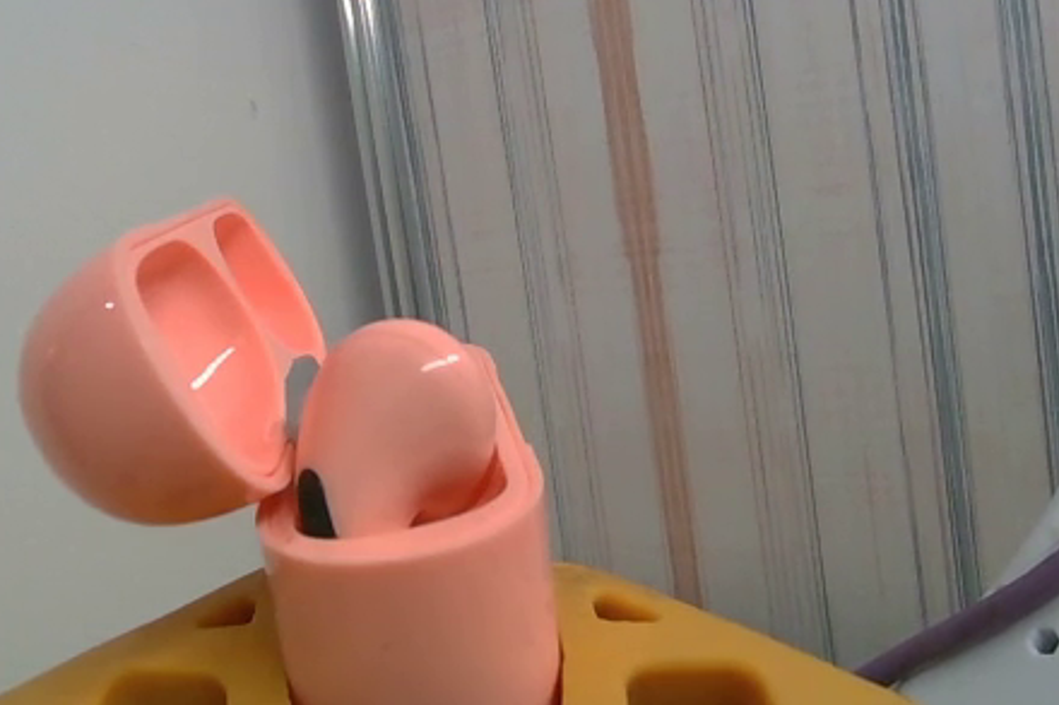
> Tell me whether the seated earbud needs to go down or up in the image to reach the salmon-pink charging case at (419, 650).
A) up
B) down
B
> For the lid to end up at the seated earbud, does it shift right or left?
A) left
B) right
B
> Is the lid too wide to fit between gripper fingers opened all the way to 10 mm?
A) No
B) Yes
B
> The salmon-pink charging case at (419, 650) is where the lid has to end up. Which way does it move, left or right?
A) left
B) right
B
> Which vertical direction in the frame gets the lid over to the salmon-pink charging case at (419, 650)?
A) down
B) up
A
